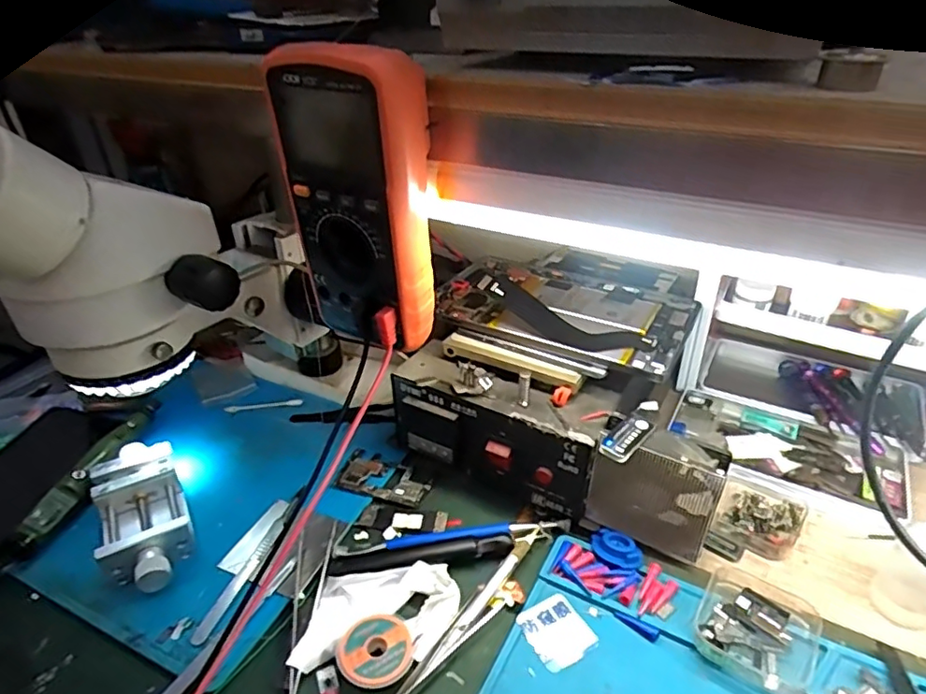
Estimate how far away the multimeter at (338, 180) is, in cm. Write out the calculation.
Opposite edges: (342, 43), (357, 339)
Actual size: about 18.1 cm
Apparent size = sqrt((357 - 342)^2 + (339 - 43)^2) = 296 px
Focal length: about 570 px
Depth = focal length * actual size / apparent size = 570 * 18.1 / 296 = 34.9 cm
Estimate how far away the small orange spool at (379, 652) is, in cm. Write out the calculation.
Opposite edges: (334, 652), (413, 652)
Actual size: about 4.7 cm
Apparent size = 413 - 334 = 79 px
Depth = focal length * actual size / apparent size = 570 * 4.7 / 79 = 33.9 cm
